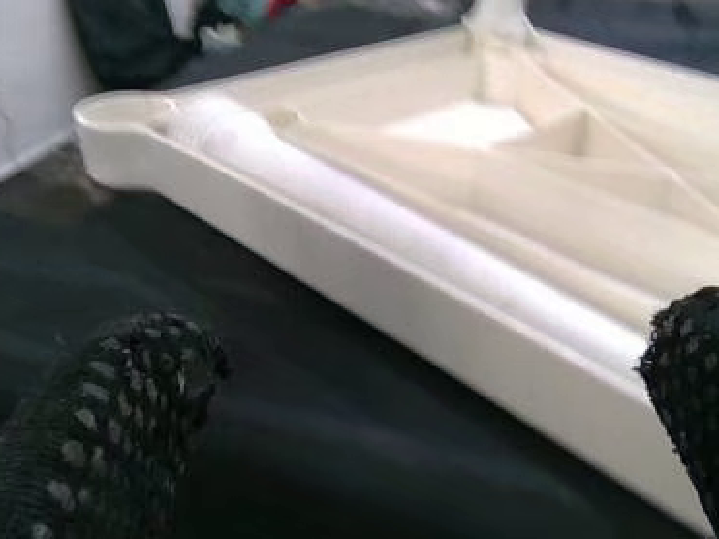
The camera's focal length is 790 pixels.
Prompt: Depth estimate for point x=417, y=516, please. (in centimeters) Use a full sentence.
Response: Point x=417, y=516 appears at a camera distance of 22.3cm.

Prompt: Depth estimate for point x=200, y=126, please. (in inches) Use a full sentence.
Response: The distance between the lens and point x=200, y=126 is 13.6in.

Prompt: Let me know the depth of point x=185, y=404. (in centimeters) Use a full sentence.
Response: The camera sees point x=185, y=404 at a depth of 9.2cm.

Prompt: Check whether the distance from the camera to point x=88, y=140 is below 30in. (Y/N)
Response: Y

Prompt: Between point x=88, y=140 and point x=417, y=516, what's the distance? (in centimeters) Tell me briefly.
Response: Straight-line distance, point x=88, y=140 to point x=417, y=516: 23.4cm.

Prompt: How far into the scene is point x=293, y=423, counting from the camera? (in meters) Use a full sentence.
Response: Along the camera's viewing axis, point x=293, y=423 is 0.245m out.

